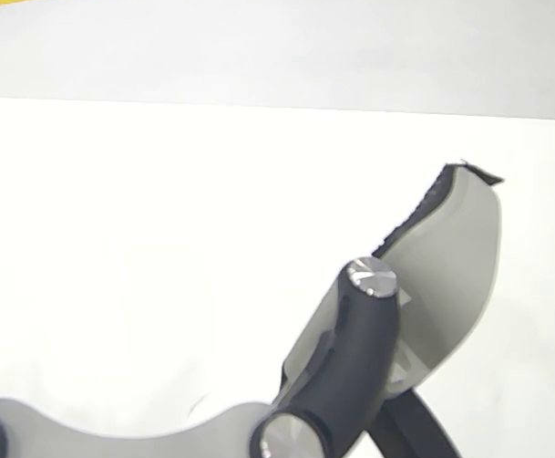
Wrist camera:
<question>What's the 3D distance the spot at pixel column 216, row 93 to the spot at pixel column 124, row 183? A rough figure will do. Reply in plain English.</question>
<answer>The real-world distance between the spot at pixel column 216, row 93 and the spot at pixel column 124, row 183 is approximately 0.99 meters.</answer>
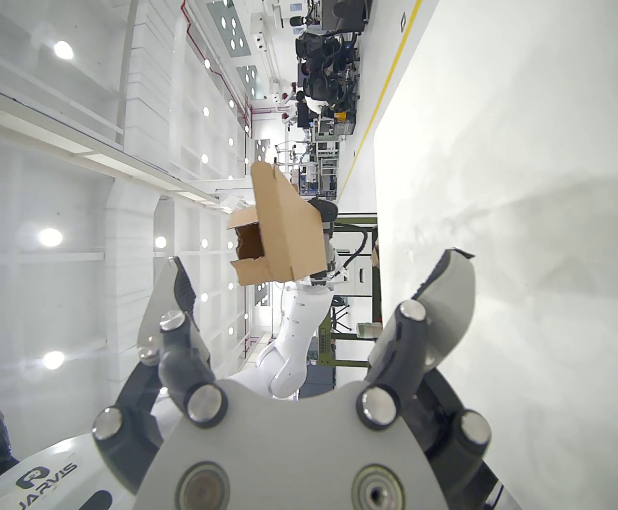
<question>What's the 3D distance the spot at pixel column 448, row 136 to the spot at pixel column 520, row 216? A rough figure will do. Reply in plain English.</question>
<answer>The real-world distance between the spot at pixel column 448, row 136 and the spot at pixel column 520, row 216 is approximately 0.16 meters.</answer>
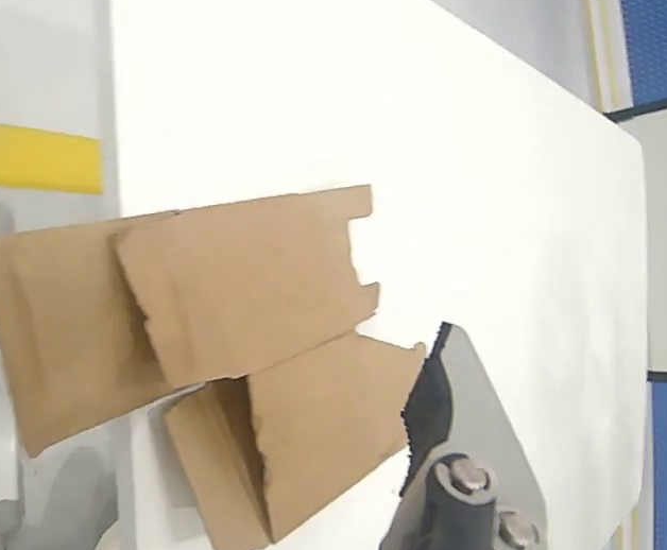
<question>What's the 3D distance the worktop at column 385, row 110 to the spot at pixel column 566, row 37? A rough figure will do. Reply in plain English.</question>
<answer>The real-world distance between the worktop at column 385, row 110 and the spot at pixel column 566, row 37 is approximately 2.96 meters.</answer>
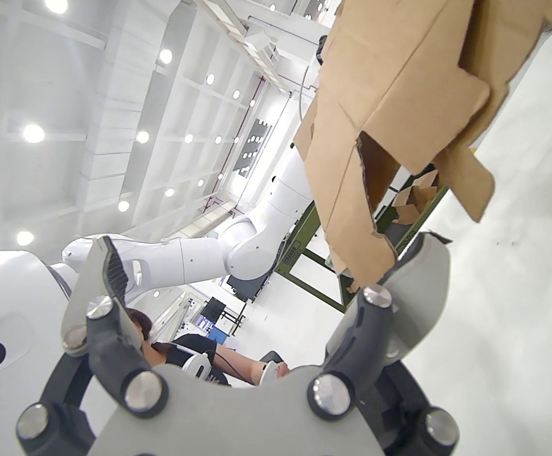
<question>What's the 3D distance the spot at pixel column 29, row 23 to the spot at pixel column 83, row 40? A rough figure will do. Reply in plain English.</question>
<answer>The real-world distance between the spot at pixel column 29, row 23 and the spot at pixel column 83, row 40 is approximately 0.63 meters.</answer>
